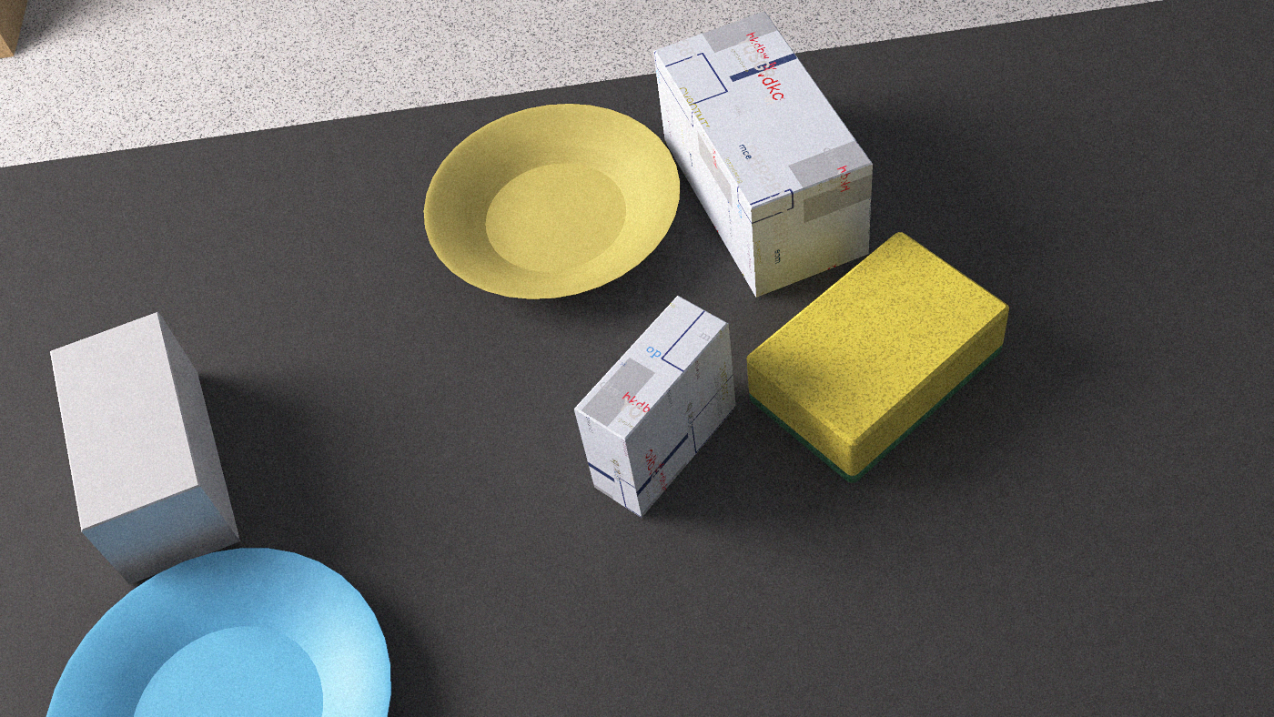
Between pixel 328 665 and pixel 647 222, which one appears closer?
pixel 328 665

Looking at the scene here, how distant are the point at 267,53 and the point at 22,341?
135.4cm

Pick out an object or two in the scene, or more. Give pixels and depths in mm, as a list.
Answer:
- plate (551, 201): 810 mm

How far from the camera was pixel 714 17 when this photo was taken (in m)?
2.00

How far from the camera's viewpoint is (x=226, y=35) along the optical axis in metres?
2.10

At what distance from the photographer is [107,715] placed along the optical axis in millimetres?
648

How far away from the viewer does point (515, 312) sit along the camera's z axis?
2.528 feet

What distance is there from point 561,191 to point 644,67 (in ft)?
3.90

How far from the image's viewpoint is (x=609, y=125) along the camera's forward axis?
0.82m

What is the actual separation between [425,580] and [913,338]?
26.7cm

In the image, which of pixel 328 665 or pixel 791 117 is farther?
pixel 791 117

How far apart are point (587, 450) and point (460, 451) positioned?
0.282 feet

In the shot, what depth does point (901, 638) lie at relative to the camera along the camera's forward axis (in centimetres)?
63.8

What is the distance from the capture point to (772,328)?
74.6cm

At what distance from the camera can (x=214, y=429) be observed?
0.75 m

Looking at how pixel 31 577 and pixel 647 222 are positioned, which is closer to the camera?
pixel 31 577

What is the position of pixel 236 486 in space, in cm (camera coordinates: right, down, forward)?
(-20.8, 6.6, 72.4)

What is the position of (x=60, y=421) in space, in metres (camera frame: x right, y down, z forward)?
(-0.314, 0.034, 0.761)
